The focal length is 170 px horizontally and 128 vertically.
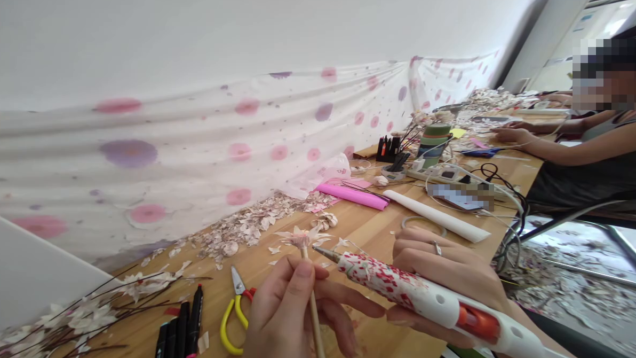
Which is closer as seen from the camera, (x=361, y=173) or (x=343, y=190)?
(x=343, y=190)

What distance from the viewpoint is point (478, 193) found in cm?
56.6

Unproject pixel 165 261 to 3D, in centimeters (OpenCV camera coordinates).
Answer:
(-43.7, 31.3, 40.8)

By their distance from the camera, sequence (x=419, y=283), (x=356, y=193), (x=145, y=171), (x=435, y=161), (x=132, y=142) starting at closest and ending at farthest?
(x=419, y=283) < (x=132, y=142) < (x=145, y=171) < (x=356, y=193) < (x=435, y=161)

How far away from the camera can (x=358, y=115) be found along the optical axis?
32.96 inches

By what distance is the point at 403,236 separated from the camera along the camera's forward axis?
17.0cm

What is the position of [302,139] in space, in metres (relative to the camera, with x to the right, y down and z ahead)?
(-0.064, -0.200, 0.654)

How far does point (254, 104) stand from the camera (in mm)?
467

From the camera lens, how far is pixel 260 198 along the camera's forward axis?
636 mm

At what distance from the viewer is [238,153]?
0.496 metres

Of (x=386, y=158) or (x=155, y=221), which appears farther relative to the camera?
(x=386, y=158)

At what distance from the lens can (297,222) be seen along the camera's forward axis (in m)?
0.510

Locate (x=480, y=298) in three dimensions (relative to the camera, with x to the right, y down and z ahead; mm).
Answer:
(103, 102, 120)

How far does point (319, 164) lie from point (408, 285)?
0.681m

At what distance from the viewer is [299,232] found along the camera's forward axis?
152 mm

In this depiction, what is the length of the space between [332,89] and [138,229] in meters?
0.863

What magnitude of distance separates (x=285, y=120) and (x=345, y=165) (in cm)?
31.8

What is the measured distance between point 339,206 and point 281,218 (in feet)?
0.667

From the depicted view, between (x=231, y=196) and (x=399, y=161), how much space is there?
0.669 metres

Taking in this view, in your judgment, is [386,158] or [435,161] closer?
[435,161]

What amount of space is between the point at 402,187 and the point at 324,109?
19.05 inches

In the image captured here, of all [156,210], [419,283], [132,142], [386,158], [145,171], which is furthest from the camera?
[386,158]

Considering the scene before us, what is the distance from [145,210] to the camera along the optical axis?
0.380 meters
